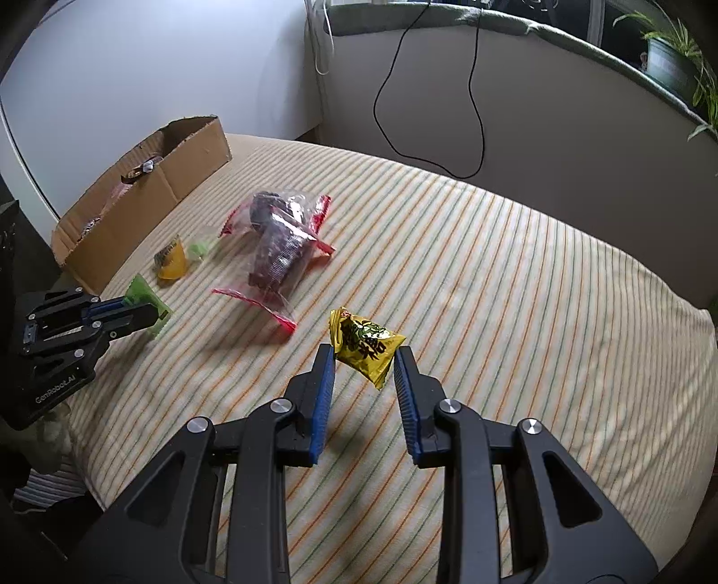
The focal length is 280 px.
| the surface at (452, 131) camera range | 463 mm |
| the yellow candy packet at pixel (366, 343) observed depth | 118 mm |
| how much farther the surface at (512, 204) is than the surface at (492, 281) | 43 mm |
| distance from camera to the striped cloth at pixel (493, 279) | 174 mm |
